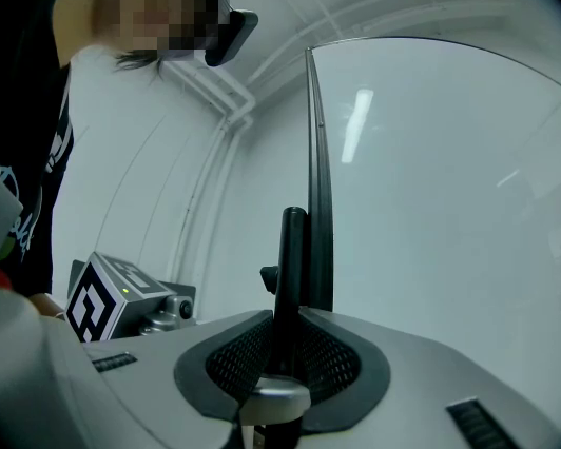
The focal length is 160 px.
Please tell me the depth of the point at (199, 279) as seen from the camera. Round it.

109 cm

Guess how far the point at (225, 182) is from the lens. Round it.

143 cm

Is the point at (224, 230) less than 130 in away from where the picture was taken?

yes

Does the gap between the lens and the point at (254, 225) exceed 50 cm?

yes

